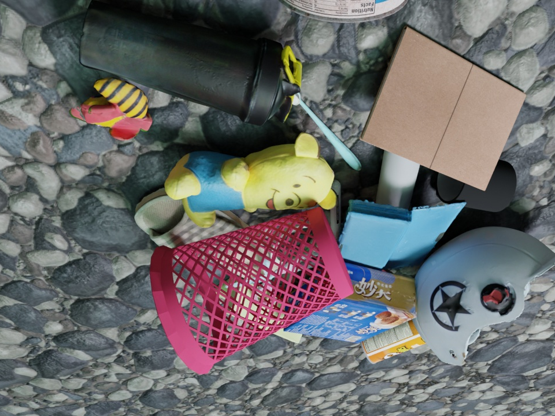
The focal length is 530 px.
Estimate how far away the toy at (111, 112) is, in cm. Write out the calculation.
Opposite edges: (89, 98), (149, 129)
Actual span across the line of sight ~ 7.7 cm
Span in the image = sqrt((149 - 89)**2 + (129 - 98)**2) = 68 px
Distance = focal length * actual span / span in the image = 530 * 7.7 / 68 = 60.0 cm
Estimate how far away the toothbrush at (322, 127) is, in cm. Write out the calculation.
Opposite edges: (293, 95), (360, 169)
Actual span across the line of sight ~ 13.4 cm
Span in the image = sqrt((360 - 293)**2 + (169 - 95)**2) = 100 px
Distance = focal length * actual span / span in the image = 530 * 13.4 / 100 = 71.0 cm
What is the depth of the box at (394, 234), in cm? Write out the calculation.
Opposite edges: (348, 202), (464, 206)
Actual span across the line of sight ~ 18.0 cm
Span in the image = sqrt((464 - 348)**2 + (206 - 202)**2) = 116 px
Distance = focal length * actual span / span in the image = 530 * 18.0 / 116 = 82.2 cm
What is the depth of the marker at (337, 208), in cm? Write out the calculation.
Opposite edges: (335, 179), (335, 237)
Actual span across the line of sight ~ 9.1 cm
Span in the image = 237 - 179 = 58 px
Distance = focal length * actual span / span in the image = 530 * 9.1 / 58 = 83.2 cm
